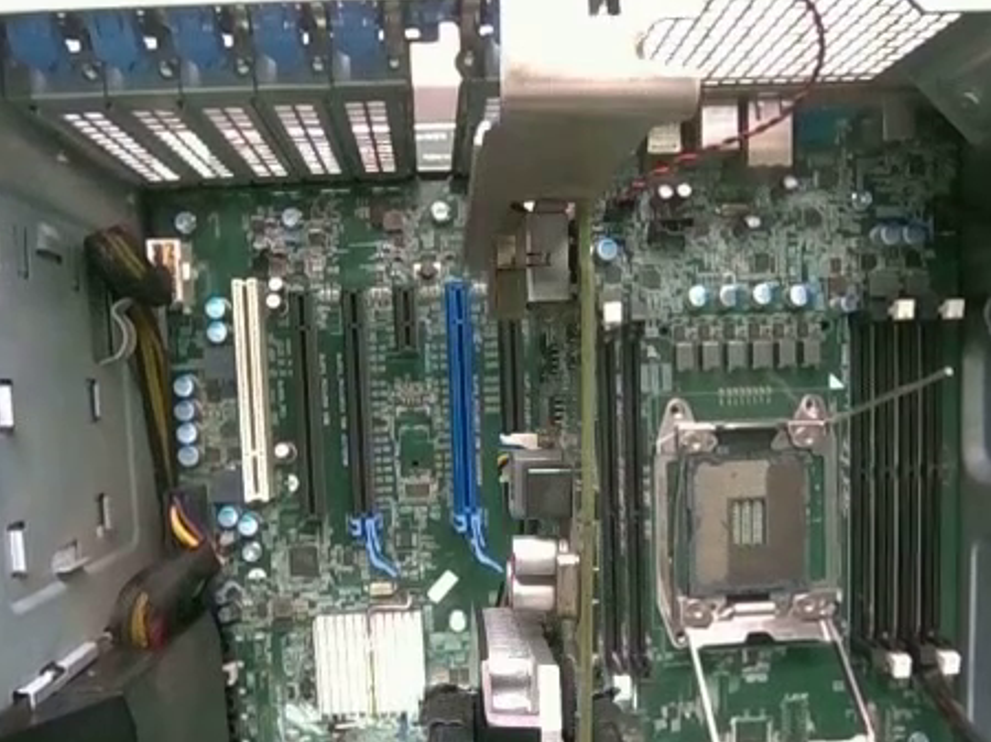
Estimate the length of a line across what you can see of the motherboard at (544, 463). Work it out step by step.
True size ≈ 31.9 cm
Edge pixels: (181, 467), (956, 460)
Apparent size = √((956 − 181)² + (467 − 460)²) = 775 px
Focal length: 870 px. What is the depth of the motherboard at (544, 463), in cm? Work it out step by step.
Depth = focal length × true size / apparent size = 870 × 31.9 / 775 = 35.8 cm
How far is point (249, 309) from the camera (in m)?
0.33
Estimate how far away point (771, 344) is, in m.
0.35
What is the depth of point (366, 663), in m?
0.35
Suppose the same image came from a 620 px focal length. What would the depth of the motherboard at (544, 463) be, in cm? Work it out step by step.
Depth = focal length × true size / apparent size = 620 × 31.9 / 775 = 25.5 cm
